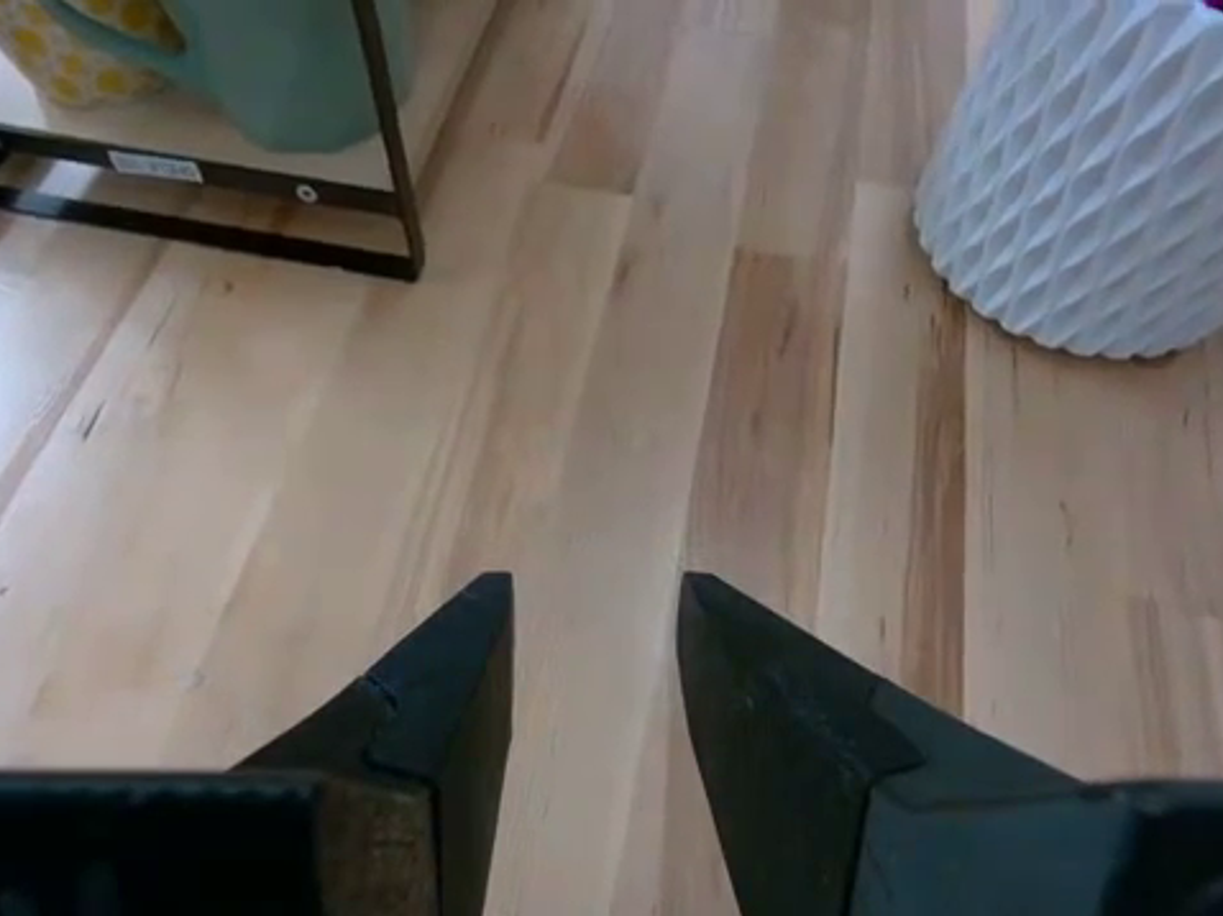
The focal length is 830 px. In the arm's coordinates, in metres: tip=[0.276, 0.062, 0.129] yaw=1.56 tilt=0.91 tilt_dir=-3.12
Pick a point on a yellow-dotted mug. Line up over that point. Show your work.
Yellow-dotted mug: at (75, 72)
Spot straight below the gripper: (595, 804)
Offset right in the picture: about -0.177 m
Offset up in the picture: about 0.234 m
Picture right, in the arm's axes = (cos(yaw), sin(yaw)) = (cos(1.56), sin(1.56)) = (0.011, 1.000)
Picture up, in the arm's axes = (-sin(yaw), cos(yaw)) = (-1.000, 0.011)
Move = offset right * picture right + offset up * picture up = -0.177 * (0.011, 1.000) + 0.234 * (-1.000, 0.011) = (-0.236, -0.174) m
Target = tip + move = (0.276, 0.062) + (-0.236, -0.174) = (0.040, -0.112) m
Distance to move = sqrt((-0.236)^2 + (-0.174)^2) = 0.293 m
Lined up already (within 0.02 m)? 0.293 >= 0.02, so no
